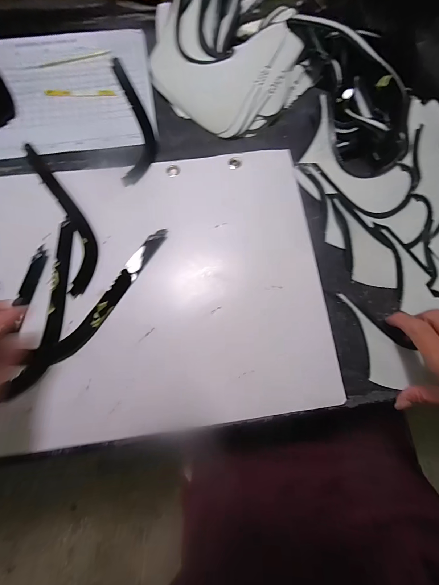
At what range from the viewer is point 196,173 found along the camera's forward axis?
35.5cm

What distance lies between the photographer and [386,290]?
0.316m

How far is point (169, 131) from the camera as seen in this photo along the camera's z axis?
0.372 metres

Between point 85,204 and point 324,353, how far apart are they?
1.078ft

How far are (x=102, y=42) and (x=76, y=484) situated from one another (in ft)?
3.904

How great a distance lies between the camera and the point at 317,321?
31.4cm

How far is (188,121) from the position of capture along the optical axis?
14.80 inches

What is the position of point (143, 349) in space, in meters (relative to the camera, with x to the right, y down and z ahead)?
(-0.085, 0.064, 0.307)

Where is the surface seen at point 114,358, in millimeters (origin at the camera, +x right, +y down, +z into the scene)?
(-112, 71, 295)

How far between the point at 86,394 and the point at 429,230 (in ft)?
1.385

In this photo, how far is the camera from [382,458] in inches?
15.84

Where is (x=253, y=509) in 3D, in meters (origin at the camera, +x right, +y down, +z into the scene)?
(0.044, 0.284, 0.361)

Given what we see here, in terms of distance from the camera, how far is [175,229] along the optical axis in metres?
0.334

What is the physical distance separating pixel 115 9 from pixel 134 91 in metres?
0.160

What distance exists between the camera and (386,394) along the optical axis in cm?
29.1

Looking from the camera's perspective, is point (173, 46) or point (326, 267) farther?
point (173, 46)

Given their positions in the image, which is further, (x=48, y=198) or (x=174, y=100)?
(x=174, y=100)

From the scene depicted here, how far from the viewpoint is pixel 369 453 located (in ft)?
1.345

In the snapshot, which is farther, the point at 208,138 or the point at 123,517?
the point at 123,517

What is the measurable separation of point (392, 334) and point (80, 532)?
1.176 meters

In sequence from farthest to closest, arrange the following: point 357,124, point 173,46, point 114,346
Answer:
1. point 173,46
2. point 357,124
3. point 114,346

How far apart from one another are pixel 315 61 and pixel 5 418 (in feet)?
1.951

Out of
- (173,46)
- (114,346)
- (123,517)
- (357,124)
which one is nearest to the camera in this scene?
(114,346)
